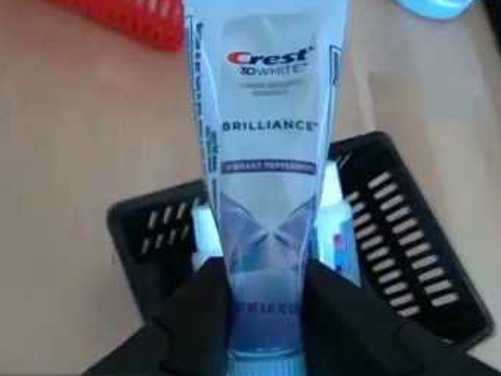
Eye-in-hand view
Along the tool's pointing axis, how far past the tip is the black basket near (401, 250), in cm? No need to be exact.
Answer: 13cm from the fingertips.
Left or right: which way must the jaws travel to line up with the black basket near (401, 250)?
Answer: Should be right.
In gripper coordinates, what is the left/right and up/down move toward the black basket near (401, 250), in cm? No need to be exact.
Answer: Move 9cm right and 6cm down.
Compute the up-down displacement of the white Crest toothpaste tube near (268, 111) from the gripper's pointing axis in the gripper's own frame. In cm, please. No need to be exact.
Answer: Moving 4cm up aligns it.
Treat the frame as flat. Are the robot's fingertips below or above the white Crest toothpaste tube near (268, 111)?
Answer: The robot's fingertips appear below the white Crest toothpaste tube near (268, 111) in the frame.
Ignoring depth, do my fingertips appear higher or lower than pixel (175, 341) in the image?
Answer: The fingertips are higher in the image.
